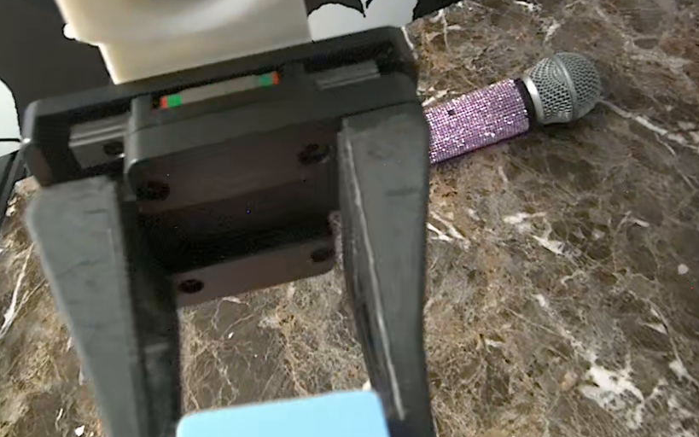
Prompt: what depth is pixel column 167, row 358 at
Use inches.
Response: 5.5 in

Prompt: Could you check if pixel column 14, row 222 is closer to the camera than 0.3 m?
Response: no

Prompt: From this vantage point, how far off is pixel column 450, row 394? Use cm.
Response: 36.1 cm

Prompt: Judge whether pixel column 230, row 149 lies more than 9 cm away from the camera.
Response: yes

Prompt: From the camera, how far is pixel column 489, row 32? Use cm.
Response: 56.5 cm

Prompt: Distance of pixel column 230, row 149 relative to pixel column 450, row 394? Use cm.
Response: 26.6 cm

